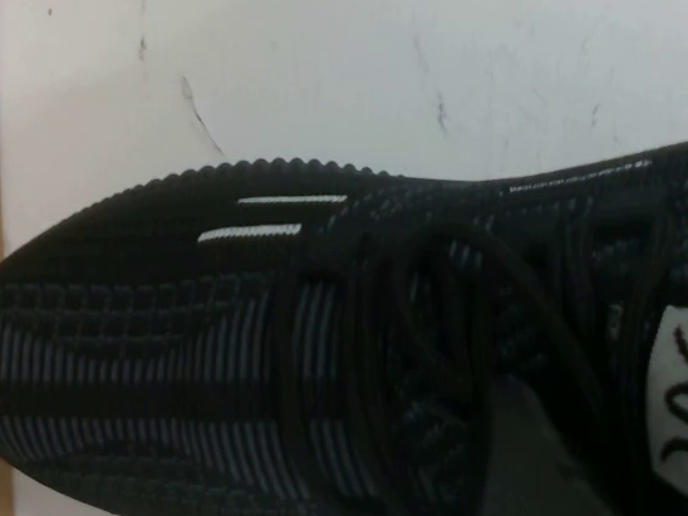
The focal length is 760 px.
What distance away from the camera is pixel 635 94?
0.204 meters

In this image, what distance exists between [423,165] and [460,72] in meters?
0.027

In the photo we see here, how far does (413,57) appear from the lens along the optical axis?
0.211m

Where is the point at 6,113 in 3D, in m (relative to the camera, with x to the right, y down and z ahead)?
(-0.100, -0.043, 0.225)

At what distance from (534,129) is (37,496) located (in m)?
0.179

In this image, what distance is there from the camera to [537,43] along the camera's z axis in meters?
0.207

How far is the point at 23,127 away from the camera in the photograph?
8.85 inches

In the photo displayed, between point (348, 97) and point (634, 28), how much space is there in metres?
0.077

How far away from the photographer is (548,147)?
0.206 m

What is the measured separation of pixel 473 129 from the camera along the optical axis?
209mm

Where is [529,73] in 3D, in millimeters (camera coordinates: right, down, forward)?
(50, -50, 207)

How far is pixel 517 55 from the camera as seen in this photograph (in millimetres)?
207

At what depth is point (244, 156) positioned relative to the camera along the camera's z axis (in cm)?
21.6

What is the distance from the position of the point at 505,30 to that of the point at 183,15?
9.0cm

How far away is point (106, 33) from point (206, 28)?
0.030 m

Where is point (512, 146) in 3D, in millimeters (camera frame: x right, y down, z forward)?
(46, -30, 207)

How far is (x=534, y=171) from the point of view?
206 millimetres
